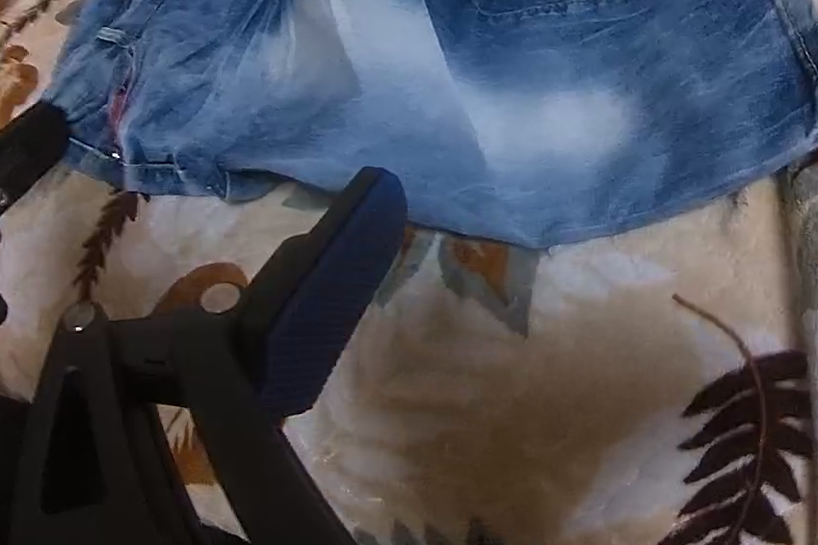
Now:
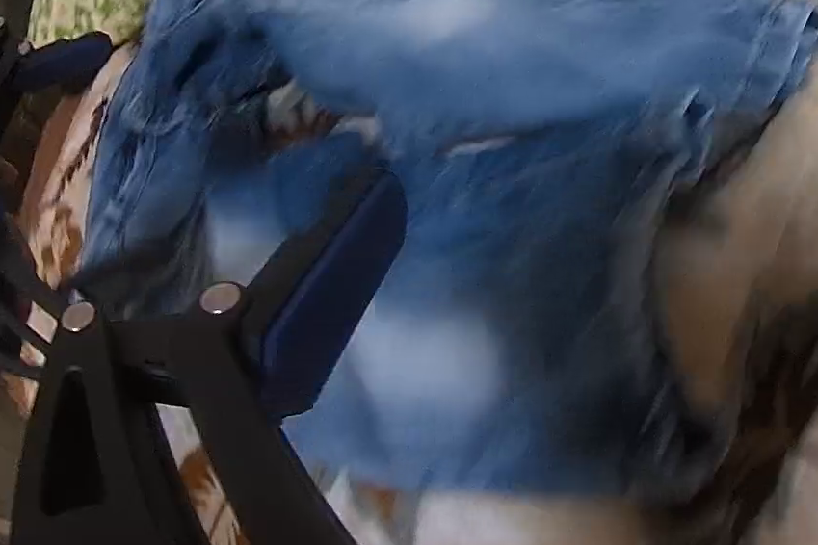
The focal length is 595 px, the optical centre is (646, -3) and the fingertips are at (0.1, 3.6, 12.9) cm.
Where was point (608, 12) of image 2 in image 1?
out of view
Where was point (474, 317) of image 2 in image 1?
[599, 86]
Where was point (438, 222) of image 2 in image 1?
[559, 19]
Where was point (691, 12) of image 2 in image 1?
out of view
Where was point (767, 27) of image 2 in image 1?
out of view
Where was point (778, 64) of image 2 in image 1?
out of view
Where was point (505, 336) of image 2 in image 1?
[637, 93]
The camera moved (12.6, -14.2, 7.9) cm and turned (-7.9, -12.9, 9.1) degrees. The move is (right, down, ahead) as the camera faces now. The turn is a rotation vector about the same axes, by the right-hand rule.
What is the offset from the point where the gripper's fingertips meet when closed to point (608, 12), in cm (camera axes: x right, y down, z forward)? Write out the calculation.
Match in image 1: out of view, so can't triangulate
Depth by eye: about 27.0 cm
Right of the camera = (x - centre x) * depth / focal length = (608 - 646) * 27.0 / 595 = -1.7 cm
Down from the camera = (y - centre y) * depth / focal length = (12 - (-3)) * 27.0 / 595 = 0.7 cm
From the fingertips = (right, down, depth) - fingertips = (-1.7, 0.7, 27.0) - (0.1, 3.6, 12.9) = (-1.8, -2.9, 14.1) cm
Between the fingers? no
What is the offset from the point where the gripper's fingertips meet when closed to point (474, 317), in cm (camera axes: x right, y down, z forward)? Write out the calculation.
Match in image 1: (599, 86)
Lens distortion: too large to triangulate
Depth by eye: about 22.9 cm
Right of the camera: about -7.6 cm
Down from the camera: about 14.2 cm
From the fingertips = (right, down, depth) - fingertips = (-7.6, 14.2, 22.9) - (0.1, 3.6, 12.9) = (-7.7, 10.6, 10.0) cm
Between the fingers? no
